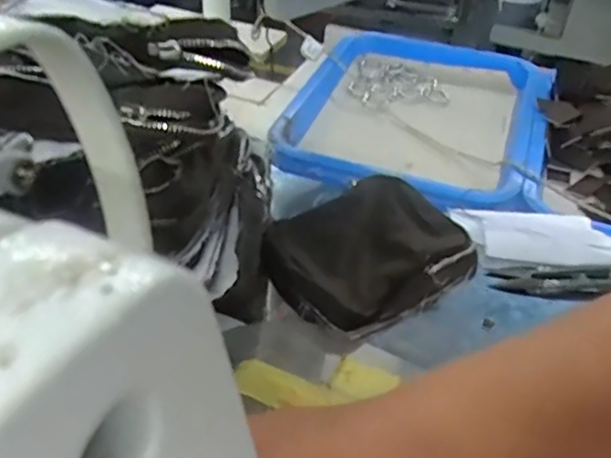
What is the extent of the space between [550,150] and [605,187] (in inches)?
2.33

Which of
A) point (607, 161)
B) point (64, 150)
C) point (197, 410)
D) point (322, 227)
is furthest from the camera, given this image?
point (607, 161)

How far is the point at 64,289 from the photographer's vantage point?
0.206 ft

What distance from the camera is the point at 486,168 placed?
563 millimetres

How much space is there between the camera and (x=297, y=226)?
446 mm

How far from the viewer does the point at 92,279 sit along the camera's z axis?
6.5 centimetres

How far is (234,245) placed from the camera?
1.222 feet

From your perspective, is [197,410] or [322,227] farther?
[322,227]

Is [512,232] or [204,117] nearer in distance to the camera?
[204,117]

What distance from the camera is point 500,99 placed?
66.8 cm

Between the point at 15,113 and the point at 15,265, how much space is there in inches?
10.40

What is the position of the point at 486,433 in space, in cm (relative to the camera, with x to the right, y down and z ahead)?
(6.8, 7.7, 23.5)

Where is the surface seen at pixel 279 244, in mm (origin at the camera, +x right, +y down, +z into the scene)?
(-18, 11, 428)

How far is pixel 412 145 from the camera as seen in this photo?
2.002 ft

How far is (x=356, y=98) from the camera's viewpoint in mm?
656

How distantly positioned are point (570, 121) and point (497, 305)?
267 mm

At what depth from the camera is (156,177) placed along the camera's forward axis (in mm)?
342

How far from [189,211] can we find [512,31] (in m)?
2.506

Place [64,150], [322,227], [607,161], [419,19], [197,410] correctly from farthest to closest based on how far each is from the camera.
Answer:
[419,19] → [607,161] → [322,227] → [64,150] → [197,410]

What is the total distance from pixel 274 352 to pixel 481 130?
35.8cm

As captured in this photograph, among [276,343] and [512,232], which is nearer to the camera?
[276,343]

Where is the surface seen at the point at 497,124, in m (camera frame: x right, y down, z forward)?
(0.196, -0.106, 0.636)

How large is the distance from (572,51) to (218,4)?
2.058 meters
